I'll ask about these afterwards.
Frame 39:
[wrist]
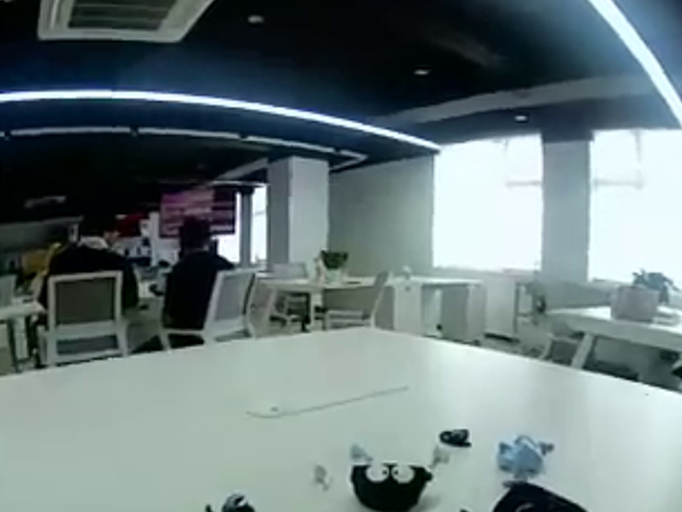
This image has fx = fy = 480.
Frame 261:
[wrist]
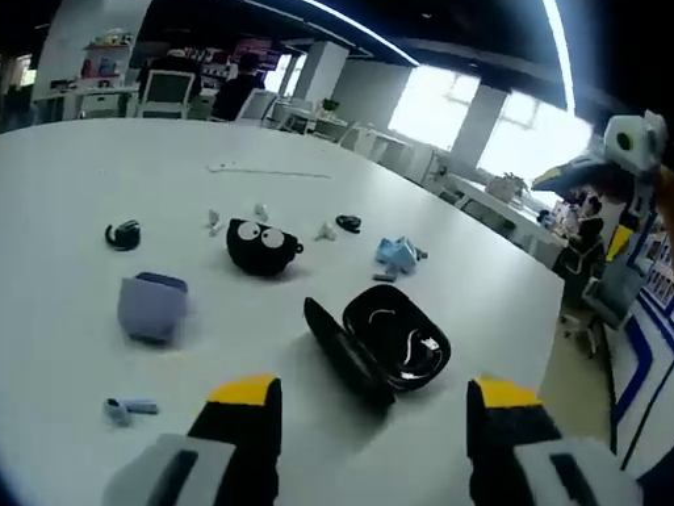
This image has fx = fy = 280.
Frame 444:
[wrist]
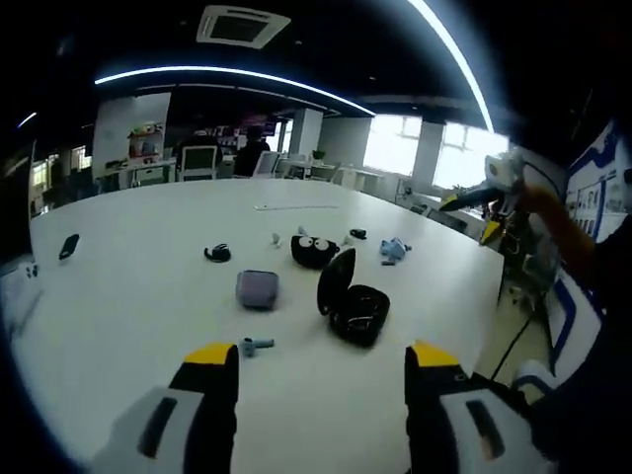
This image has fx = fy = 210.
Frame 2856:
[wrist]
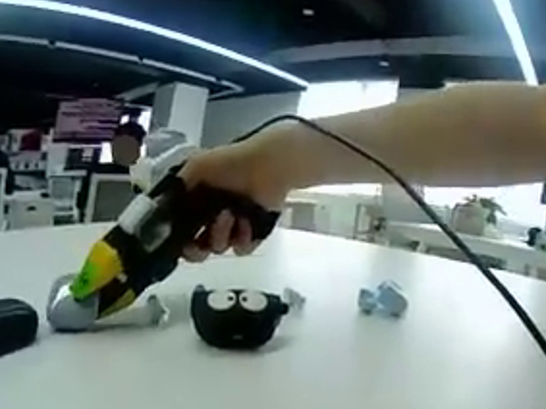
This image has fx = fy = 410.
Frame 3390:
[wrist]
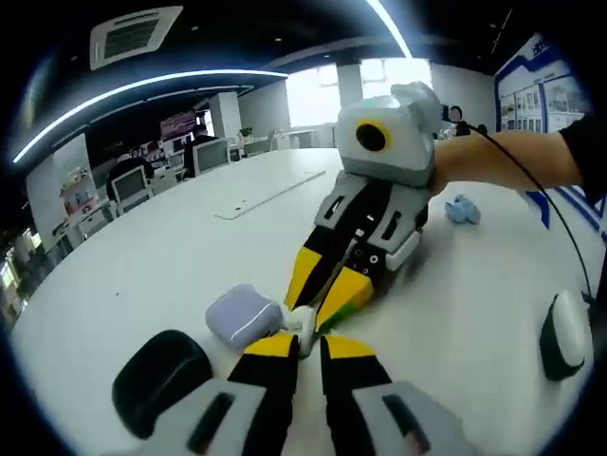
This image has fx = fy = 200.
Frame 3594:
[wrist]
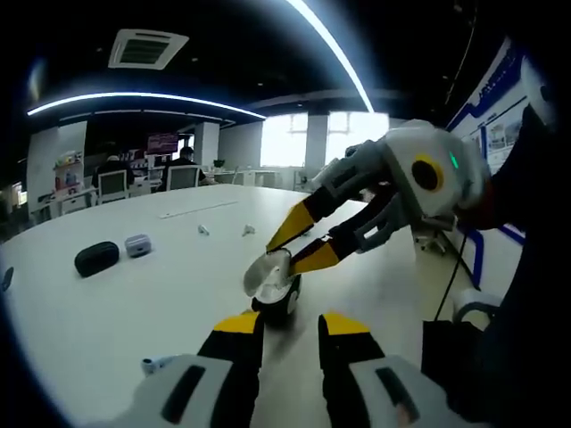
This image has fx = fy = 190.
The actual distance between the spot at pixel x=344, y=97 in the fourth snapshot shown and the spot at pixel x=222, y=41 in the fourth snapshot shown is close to 6.5 ft.
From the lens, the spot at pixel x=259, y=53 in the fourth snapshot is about 17.3 ft away.
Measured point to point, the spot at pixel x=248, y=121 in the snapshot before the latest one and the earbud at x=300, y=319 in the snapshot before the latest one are 23.0 ft apart.
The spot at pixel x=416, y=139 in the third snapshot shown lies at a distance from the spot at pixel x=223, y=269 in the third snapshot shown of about 18.0 ft.
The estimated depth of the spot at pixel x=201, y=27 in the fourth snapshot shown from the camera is 14.8 ft.
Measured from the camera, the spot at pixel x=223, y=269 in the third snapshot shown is 0.9 ft away.
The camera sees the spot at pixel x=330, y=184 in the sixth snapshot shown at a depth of 0.5 ft.
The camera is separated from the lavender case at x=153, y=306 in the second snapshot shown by 0.5 ft.
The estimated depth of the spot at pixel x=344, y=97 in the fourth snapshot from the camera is 18.9 ft.
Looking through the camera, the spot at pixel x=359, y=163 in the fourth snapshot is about 1.1 ft away.
